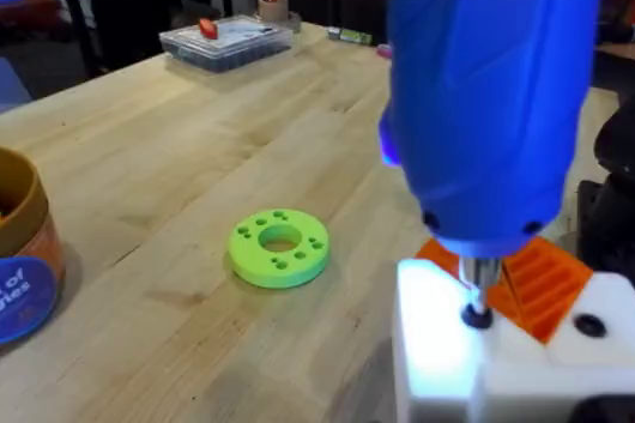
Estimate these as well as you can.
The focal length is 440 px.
The green disc: how wide?
a. 519 millimeters b. 156 millimeters c. 85 millimeters d. 284 millimeters
Answer: c. 85 millimeters
Camera-to-green disc range?
a. 407 millimeters b. 105 millimeters c. 53 millimeters d. 206 millimeters
Answer: a. 407 millimeters
